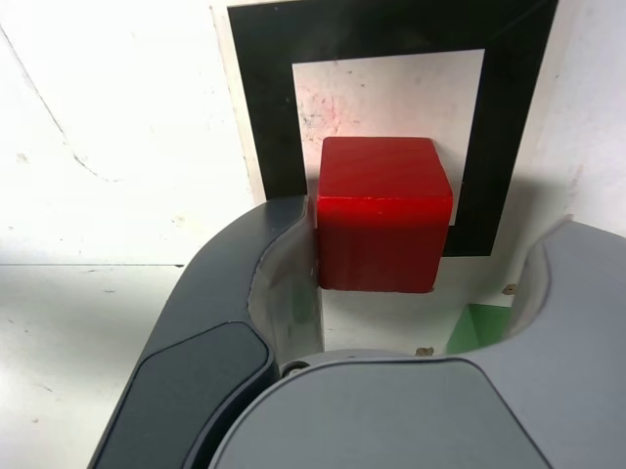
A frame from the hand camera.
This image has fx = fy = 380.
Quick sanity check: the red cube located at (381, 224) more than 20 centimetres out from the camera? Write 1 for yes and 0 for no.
0
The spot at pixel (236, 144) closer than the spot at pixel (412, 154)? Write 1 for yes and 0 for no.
0
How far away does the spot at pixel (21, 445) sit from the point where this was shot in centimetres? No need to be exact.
39
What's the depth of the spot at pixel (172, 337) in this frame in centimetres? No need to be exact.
7
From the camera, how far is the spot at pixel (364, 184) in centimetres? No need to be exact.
11
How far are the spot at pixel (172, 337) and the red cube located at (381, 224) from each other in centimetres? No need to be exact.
6
